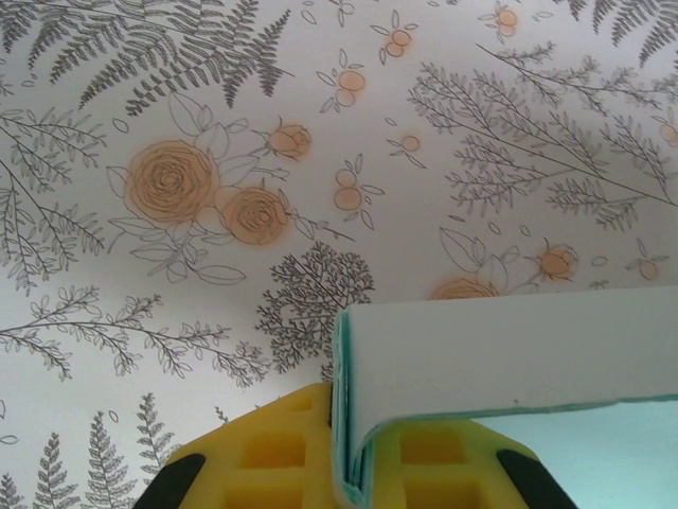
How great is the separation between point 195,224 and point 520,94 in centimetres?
17.5

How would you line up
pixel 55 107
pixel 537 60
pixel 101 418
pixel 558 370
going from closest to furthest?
pixel 558 370 → pixel 101 418 → pixel 55 107 → pixel 537 60

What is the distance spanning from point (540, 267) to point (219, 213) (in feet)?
0.499

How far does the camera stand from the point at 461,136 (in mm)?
205

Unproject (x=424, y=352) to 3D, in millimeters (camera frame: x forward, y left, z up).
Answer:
(67, -13, -16)

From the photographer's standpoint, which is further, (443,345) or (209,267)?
(209,267)

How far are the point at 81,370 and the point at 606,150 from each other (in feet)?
0.879

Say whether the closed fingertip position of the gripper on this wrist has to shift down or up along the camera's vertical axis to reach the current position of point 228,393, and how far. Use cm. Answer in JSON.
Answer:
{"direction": "down", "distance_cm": 2.3}

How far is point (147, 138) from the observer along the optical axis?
189 millimetres

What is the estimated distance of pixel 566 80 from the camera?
21.8cm

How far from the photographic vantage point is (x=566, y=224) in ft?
0.662

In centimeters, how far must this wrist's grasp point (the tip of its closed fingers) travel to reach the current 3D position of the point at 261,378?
9.0

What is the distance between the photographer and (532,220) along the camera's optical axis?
0.657 ft

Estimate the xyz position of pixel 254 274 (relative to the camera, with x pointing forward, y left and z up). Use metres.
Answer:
(0.182, 0.039, -0.008)

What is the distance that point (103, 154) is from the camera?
18.5 cm

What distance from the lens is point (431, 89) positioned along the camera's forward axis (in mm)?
208

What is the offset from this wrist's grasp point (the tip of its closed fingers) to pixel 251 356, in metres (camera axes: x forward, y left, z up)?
(0.081, 0.040, -0.009)

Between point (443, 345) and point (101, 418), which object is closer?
point (443, 345)

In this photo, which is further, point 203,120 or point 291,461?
point 203,120

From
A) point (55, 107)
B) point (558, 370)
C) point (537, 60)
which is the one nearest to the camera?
point (558, 370)

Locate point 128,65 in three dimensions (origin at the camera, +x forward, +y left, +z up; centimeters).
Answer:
(19.5, 10.2, 9.0)

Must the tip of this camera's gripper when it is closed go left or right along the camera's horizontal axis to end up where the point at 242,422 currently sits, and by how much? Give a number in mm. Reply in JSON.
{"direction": "left", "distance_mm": 20}

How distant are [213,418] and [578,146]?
0.714 feet

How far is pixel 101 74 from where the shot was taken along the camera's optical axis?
192 millimetres

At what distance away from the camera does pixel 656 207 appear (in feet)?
0.684

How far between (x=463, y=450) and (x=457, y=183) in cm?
15.4
